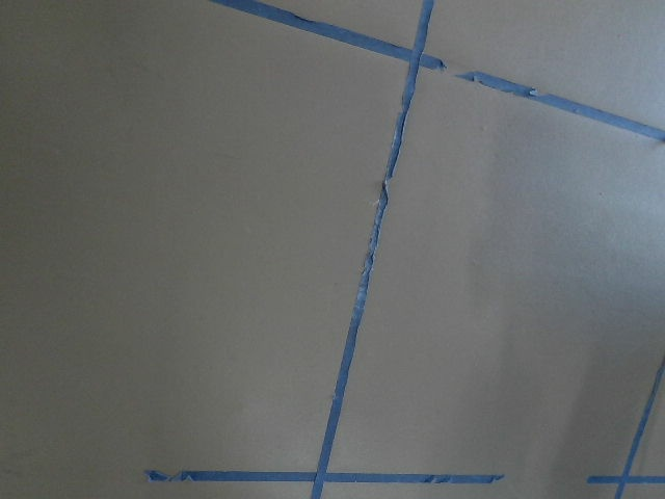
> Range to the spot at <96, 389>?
392 mm
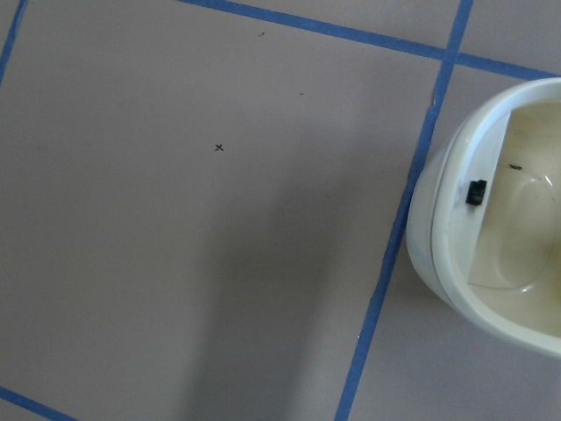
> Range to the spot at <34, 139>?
384 mm
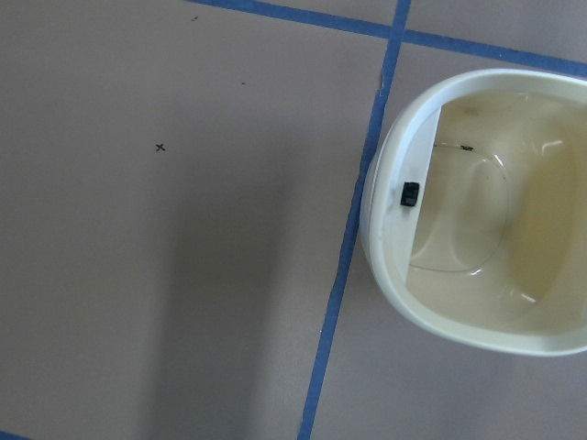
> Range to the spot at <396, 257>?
206 mm
